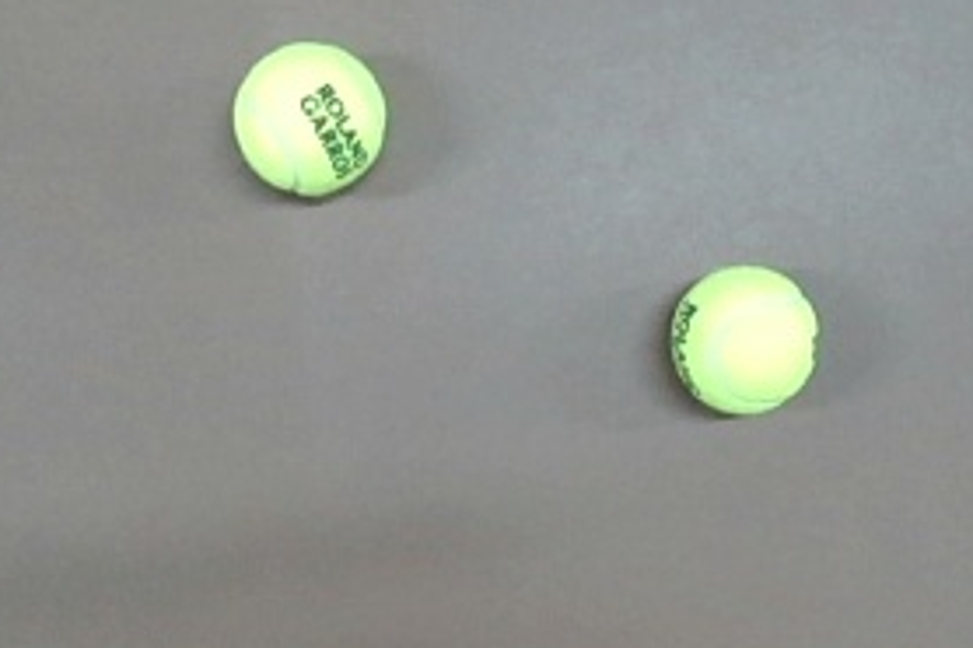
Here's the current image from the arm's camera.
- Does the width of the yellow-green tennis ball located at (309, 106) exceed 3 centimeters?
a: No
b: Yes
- b: Yes
